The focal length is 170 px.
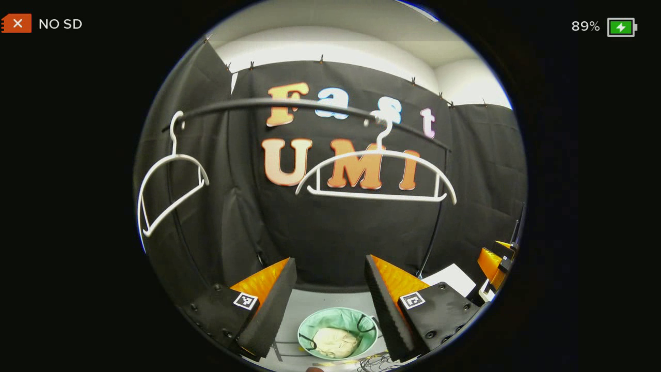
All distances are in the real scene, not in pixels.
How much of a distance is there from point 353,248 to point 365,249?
92 mm

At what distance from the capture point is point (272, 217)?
97.9 cm

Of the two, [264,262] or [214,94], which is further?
[264,262]

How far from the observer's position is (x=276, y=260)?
106.2cm

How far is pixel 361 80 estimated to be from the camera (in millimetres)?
845

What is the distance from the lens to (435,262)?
112.4 centimetres

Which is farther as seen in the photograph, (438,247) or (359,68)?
(438,247)

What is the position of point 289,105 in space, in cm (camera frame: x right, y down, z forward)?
(-6.6, -15.2, 23.2)

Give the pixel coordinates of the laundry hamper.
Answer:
[338, 330]

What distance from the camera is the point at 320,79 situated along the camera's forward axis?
0.840 meters

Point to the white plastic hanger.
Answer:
[377, 175]

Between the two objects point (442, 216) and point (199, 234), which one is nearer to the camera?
point (199, 234)

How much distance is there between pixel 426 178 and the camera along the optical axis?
0.952 metres

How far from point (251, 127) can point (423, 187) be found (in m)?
1.173

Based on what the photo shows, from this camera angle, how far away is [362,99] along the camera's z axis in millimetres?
868

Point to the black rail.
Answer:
(310, 106)

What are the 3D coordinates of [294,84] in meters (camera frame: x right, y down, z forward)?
(-0.229, -0.750, 0.838)

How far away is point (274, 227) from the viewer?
994 mm

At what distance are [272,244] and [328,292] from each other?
689mm

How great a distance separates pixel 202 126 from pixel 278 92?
528 mm
